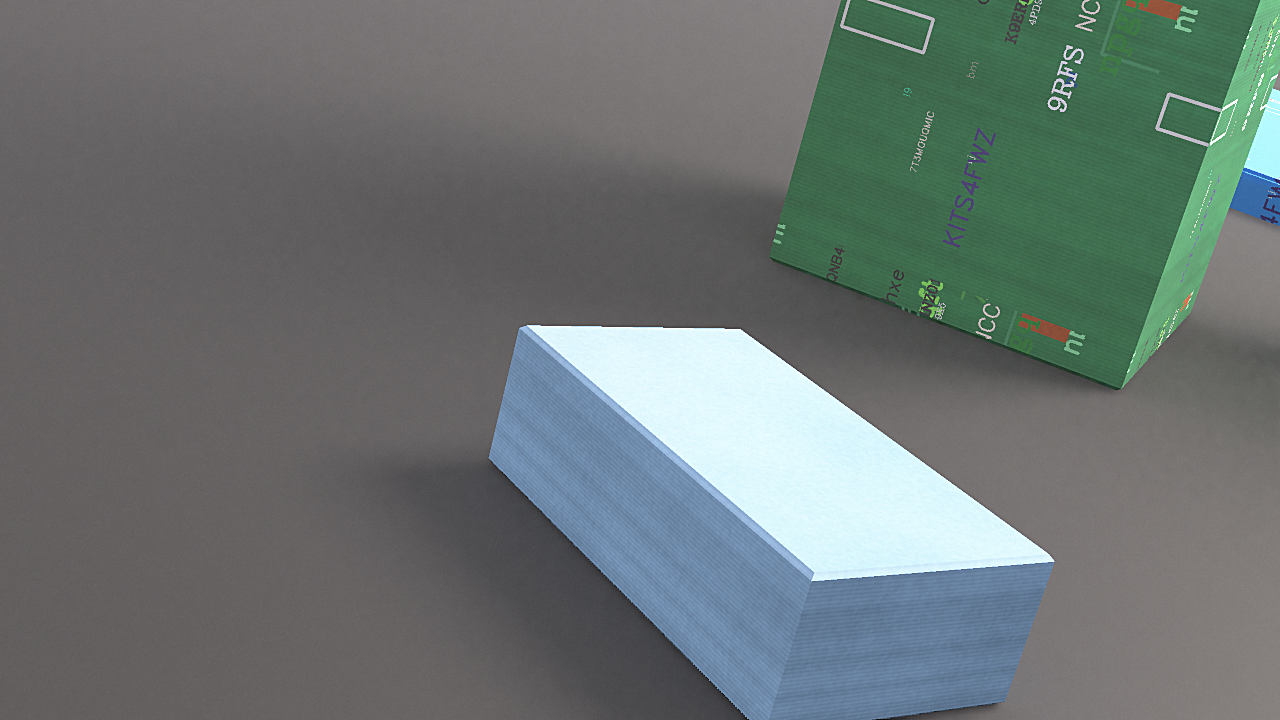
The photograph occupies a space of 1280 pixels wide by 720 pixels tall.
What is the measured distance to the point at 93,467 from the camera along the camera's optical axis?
20.9cm

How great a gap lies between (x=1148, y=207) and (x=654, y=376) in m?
0.128

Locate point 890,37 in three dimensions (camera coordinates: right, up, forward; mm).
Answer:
(44, 56, 328)

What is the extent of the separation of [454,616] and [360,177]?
0.152 meters

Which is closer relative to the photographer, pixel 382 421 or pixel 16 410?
pixel 16 410

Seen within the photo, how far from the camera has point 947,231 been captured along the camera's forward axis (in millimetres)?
332

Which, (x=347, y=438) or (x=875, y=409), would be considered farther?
(x=875, y=409)

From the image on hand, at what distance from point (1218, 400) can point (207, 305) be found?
0.179 meters

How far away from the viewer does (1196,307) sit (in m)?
0.392

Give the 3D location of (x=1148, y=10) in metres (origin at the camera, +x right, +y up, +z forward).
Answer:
(0.083, 0.057, 0.309)

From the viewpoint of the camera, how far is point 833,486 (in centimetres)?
20.5

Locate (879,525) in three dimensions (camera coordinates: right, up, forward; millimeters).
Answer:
(25, -17, 198)

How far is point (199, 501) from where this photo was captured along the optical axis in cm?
20.7

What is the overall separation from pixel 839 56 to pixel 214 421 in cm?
15.0

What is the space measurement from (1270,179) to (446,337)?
29.6 cm

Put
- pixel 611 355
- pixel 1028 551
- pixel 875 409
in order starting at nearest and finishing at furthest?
pixel 1028 551 < pixel 611 355 < pixel 875 409

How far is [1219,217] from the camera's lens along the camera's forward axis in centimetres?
36.7

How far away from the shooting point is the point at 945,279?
0.334 metres

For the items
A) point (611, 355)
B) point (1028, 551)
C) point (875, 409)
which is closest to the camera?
point (1028, 551)

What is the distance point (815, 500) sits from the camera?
200 millimetres

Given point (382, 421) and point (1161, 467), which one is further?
point (1161, 467)

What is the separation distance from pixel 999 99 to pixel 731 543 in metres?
0.153

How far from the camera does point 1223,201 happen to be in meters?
0.362
